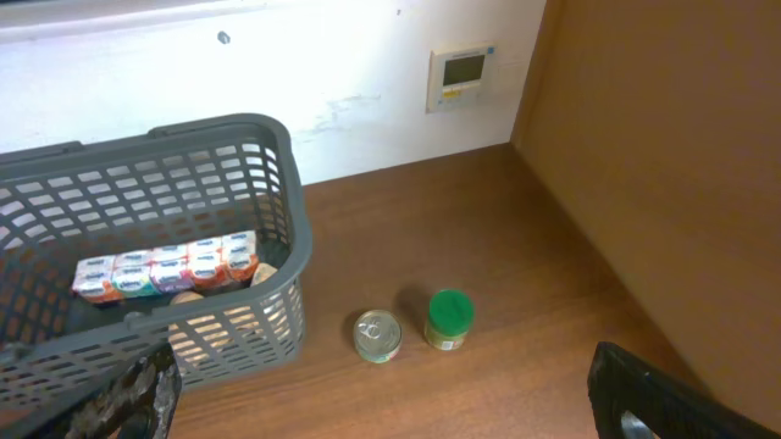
**Question:** Taking the small packet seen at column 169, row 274 as the fixed target, in which direction, right or left, must the container seen at column 452, row 309 travel within the frame?
**Answer:** Left

**Question:** Given a maximum jaw aperture of 8 centimetres, is the small packet too wide to be grasped between the jaws? Return a boolean.
**Answer:** False

**Question:** Does the container seen at column 452, row 309 exceed the width that fits between gripper fingers opened to 2.5 centimetres? Return a boolean.
**Answer:** True

